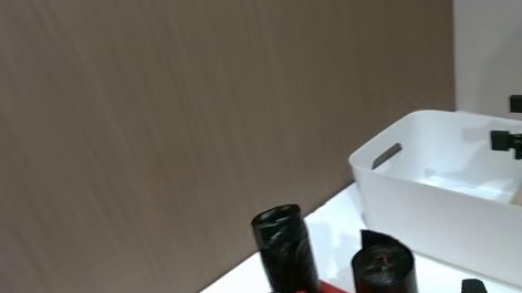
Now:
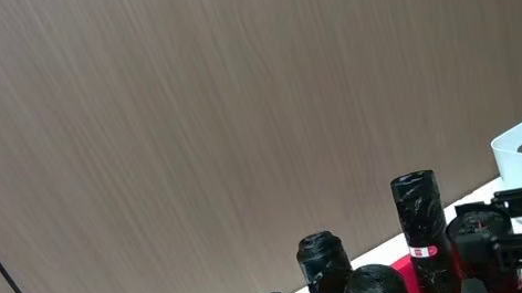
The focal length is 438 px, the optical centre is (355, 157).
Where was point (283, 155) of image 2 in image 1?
[102, 183]
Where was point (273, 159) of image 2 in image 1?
[88, 190]
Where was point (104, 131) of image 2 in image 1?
out of view
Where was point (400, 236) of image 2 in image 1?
[250, 259]
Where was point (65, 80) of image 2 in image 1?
out of view
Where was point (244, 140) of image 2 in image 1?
[43, 168]
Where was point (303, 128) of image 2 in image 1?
[129, 148]
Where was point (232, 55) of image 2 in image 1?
[19, 53]
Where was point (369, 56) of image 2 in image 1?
[214, 60]
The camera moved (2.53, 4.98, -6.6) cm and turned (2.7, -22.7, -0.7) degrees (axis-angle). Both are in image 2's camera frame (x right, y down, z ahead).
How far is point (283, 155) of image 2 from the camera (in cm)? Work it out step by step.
Match in image 1: (102, 183)
Lens distortion: small
Without the rotation = (102, 183) rotated by (-2.7, 22.7, 0.7) degrees = (298, 198)
Disparity in y = 198 - 155 = 43 px
Pixels from centre = 198 - 157 = 41 px
Depth = (focal length * move down - pixels from centre * move ahead) / disparity = (438 * 4.98 - 41 * (-6.6)) / 43 = (2181.24 - (-270.6)) / 43 = 2451.84 / 43 = 57.0 cm
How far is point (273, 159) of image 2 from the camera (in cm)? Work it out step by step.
Match in image 1: (88, 190)
Lens distortion: small
Without the rotation = (88, 190) rotated by (-2.7, 22.7, 0.7) degrees = (287, 203)
Disparity in y = 203 - 159 = 44 px
Pixels from centre = 203 - 157 = 46 px
Depth = (focal length * move down - pixels from centre * move ahead) / disparity = (438 * 4.98 - 46 * (-6.6)) / 44 = (2181.24 - (-303.6)) / 44 = 2484.84 / 44 = 56.5 cm
